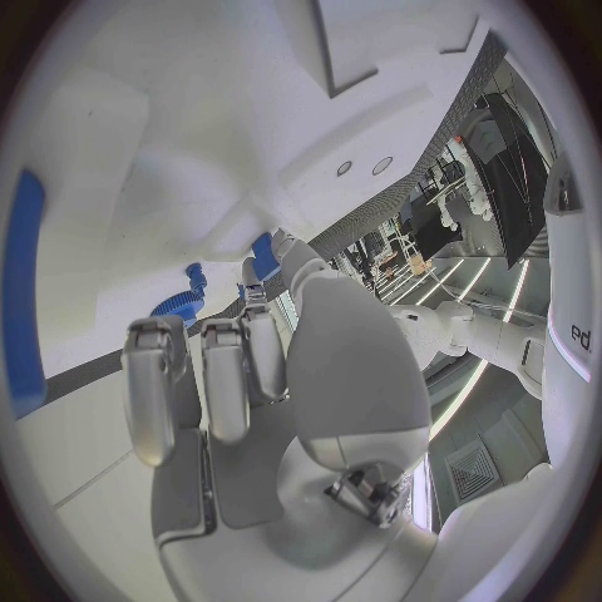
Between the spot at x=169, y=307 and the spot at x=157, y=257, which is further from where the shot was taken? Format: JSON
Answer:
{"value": "spot at x=169, y=307"}
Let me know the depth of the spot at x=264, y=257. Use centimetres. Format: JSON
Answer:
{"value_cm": 13.2}
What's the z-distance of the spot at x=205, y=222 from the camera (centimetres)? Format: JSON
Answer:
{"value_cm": 8.7}
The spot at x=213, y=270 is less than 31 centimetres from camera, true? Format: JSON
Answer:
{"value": true}
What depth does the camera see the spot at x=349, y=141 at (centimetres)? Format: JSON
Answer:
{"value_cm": 8.1}
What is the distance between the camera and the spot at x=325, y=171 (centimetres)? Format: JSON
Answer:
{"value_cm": 9.8}
